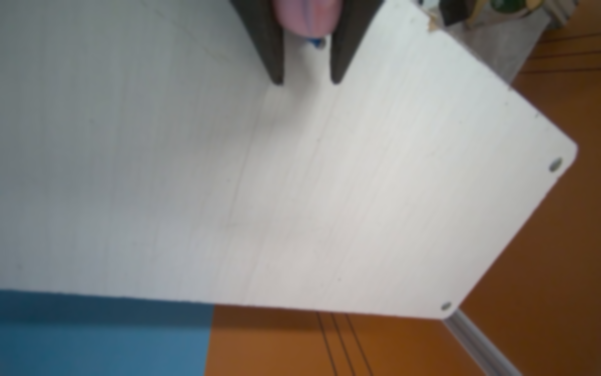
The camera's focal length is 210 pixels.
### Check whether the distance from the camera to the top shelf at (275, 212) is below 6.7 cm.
No.

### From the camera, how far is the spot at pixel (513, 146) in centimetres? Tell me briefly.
15.9 cm, roughly.

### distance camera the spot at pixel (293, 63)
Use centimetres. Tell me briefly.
Around 10.1 cm.

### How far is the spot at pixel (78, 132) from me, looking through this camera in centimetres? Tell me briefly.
About 9.1 cm.

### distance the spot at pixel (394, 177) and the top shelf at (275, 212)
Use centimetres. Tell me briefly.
approx 8.3 cm

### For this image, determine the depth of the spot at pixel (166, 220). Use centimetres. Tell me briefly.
It's about 11.6 cm away.

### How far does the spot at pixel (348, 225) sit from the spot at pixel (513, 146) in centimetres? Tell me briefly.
Just about 13.8 cm.

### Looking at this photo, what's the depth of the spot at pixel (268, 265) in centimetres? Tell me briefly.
The camera is 14.6 cm from the spot at pixel (268, 265).

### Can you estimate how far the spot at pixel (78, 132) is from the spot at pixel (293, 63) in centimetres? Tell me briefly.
About 9.9 cm apart.

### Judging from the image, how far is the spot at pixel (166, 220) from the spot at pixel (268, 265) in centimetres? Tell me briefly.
Approximately 6.7 cm.

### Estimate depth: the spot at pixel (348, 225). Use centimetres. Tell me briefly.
Roughly 15.0 cm from the viewpoint.

